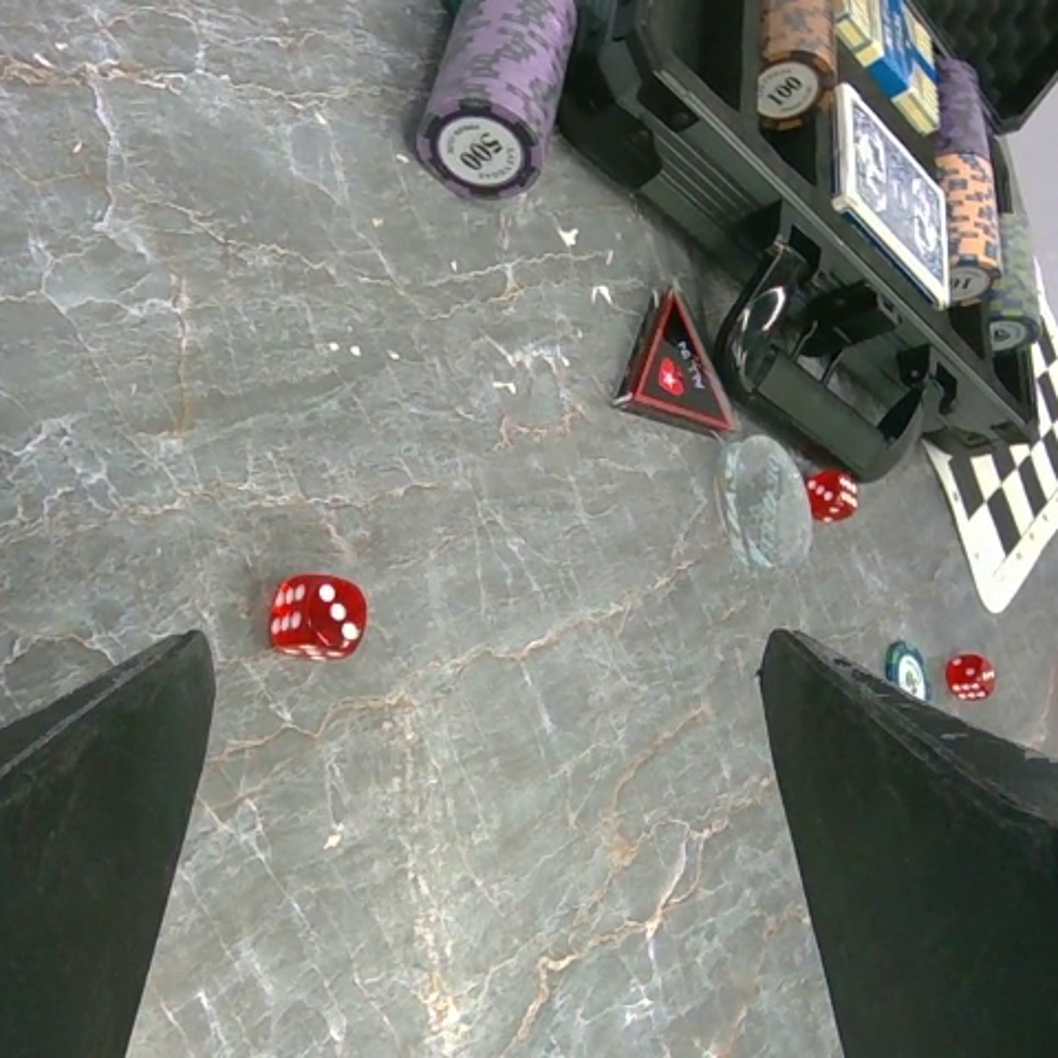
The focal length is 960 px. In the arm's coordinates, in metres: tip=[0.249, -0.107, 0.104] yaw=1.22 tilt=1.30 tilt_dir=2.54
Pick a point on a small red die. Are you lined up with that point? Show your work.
Small red die: pixel (316, 616)
Going straight down, the gripper lands at: (209, 716)
Gap right in the picture ≈ 0.018 m
Gap up in the picture ≈ 0.024 m
Picture right, in the arm's axes = (cos(yaw), sin(yaw)) = (cos(1.22), sin(1.22)) = (0.344, 0.939)
Picture up, in the arm's axes = (-sin(yaw), cos(yaw)) = (-0.939, 0.344)
Move = gap right * picture right + gap up * picture up = 0.018 * (0.344, 0.939) + 0.024 * (-0.939, 0.344) = (-0.016, 0.025) m
Goal = tip + move = (0.249, -0.107) + (-0.016, 0.025) = (0.233, -0.082) m
Length of the move = sqrt((-0.016)^2 + 0.025^2) = 0.030 m
Lined up (within 0.02 m)? 0.030 >= 0.02, so no
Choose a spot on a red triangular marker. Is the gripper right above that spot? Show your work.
Red triangular marker: pixel (666, 391)
Going straight down, the gripper lands at: (209, 716)
Gap right in the picture ≈ 0.166 m
Gap up in the picture ≈ 0.133 m
Picture right, in the arm's axes = (cos(yaw), sin(yaw)) = (cos(1.22), sin(1.22)) = (0.344, 0.939)
Picture up, in the arm's axes = (-sin(yaw), cos(yaw)) = (-0.939, 0.344)
Move = gap right * picture right + gap up * picture up = 0.166 * (0.344, 0.939) + 0.133 * (-0.939, 0.344) = (-0.068, 0.202) m
Goal = tip + move = (0.249, -0.107) + (-0.068, 0.202) = (0.181, 0.095) m
Length of the move = sqrt((-0.068)^2 + 0.202^2) = 0.213 m
Lined up (within 0.02 m)? 0.213 >= 0.02, so no
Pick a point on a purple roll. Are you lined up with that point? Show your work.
Purple roll: pixel (486, 126)
Going straight down, the gripper lands at: (209, 716)
Gap right in the picture ≈ 0.057 m
Gap up in the picture ≈ 0.178 m
Picture right, in the arm's axes = (cos(yaw), sin(yaw)) = (cos(1.22), sin(1.22)) = (0.344, 0.939)
Picture up, in the arm's axes = (-sin(yaw), cos(yaw)) = (-0.939, 0.344)
Move = gap right * picture right + gap up * picture up = 0.057 * (0.344, 0.939) + 0.178 * (-0.939, 0.344) = (-0.148, 0.115) m
Goal = tip + move = (0.249, -0.107) + (-0.148, 0.115) = (0.101, 0.008) m
Length of the move = sqrt((-0.148)^2 + 0.115^2) = 0.187 m
Lined up (within 0.02 m)? 0.187 >= 0.02, so no
